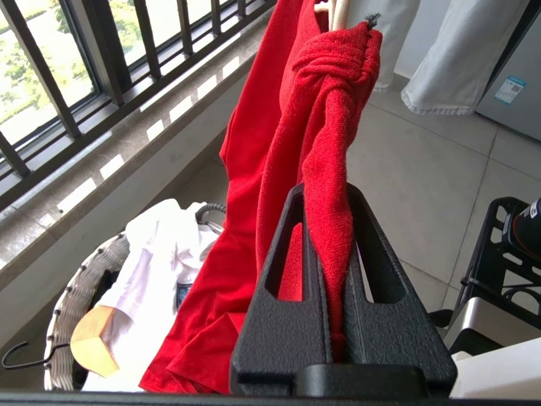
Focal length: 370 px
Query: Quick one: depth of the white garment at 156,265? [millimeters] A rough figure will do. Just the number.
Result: 652
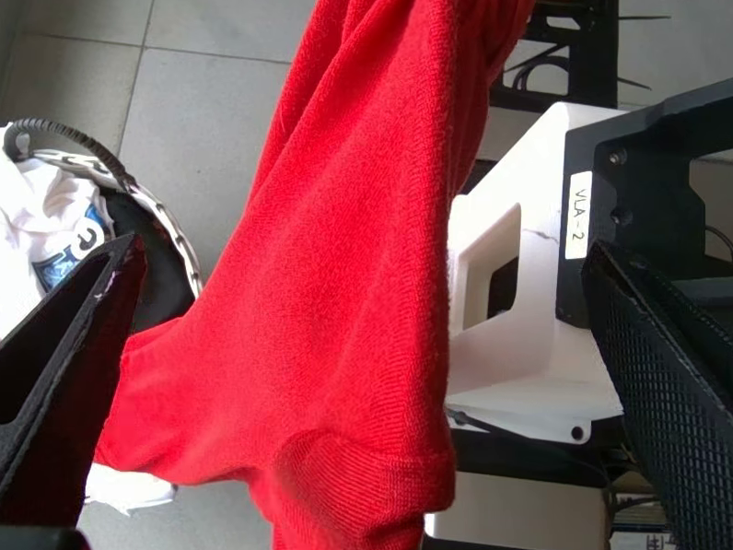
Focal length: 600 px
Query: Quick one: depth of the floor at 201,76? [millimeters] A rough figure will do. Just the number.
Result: 1050
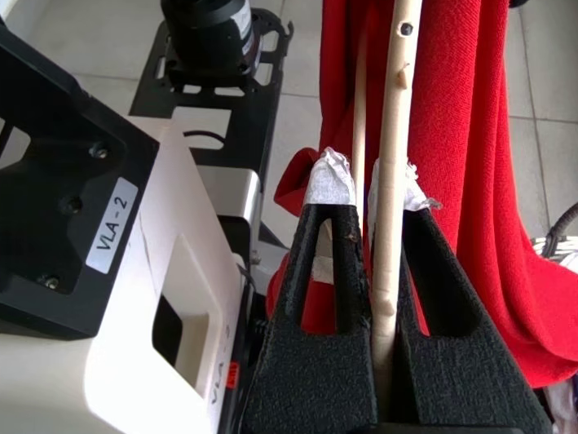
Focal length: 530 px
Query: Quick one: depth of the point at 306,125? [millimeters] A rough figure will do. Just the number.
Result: 1154
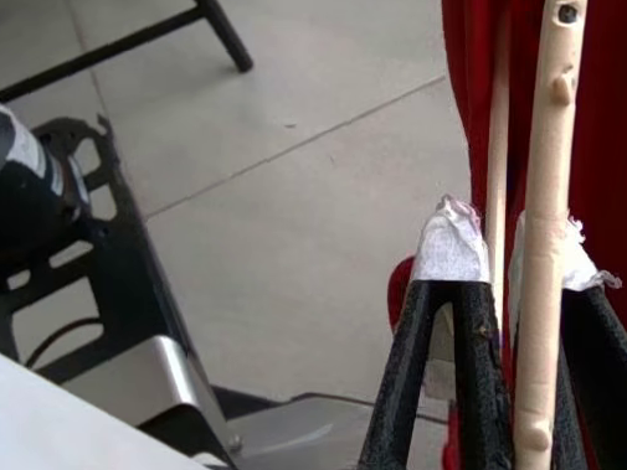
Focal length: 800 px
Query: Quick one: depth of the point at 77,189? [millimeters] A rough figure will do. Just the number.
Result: 612
